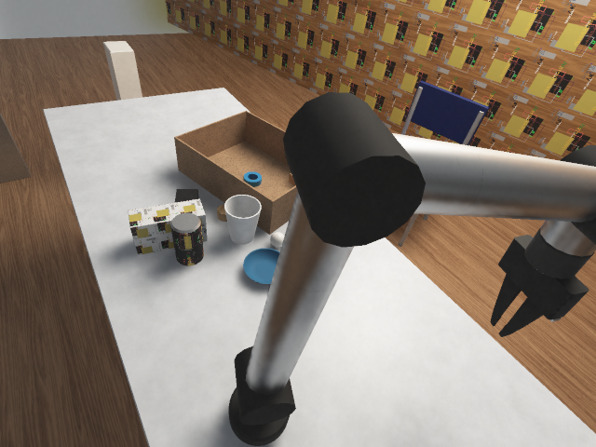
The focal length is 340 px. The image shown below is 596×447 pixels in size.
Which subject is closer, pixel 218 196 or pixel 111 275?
pixel 111 275

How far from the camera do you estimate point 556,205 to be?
32.2 centimetres

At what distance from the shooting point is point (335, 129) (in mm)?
228

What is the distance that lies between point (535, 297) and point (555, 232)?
117 millimetres

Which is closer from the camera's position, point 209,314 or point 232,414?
point 232,414

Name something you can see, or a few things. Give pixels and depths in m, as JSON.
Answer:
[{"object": "box", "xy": [157, 224], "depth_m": 0.788}, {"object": "can", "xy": [187, 238], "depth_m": 0.756}, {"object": "bowl", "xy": [261, 264], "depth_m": 0.852}, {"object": "cup", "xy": [242, 209], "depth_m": 0.905}]

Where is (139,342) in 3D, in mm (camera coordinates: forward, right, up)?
(675, -317, -237)

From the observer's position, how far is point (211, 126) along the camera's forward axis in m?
1.10

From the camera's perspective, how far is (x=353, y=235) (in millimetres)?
248

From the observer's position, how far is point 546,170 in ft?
1.02

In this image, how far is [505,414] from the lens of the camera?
0.67 metres

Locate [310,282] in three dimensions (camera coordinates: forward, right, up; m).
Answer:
(0.306, 0.011, -0.053)

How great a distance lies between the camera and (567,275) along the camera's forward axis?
1.452 feet

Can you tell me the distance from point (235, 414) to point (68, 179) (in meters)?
0.84

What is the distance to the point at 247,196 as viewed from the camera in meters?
0.88

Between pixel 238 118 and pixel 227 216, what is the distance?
49.2 centimetres

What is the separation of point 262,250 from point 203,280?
0.531 feet
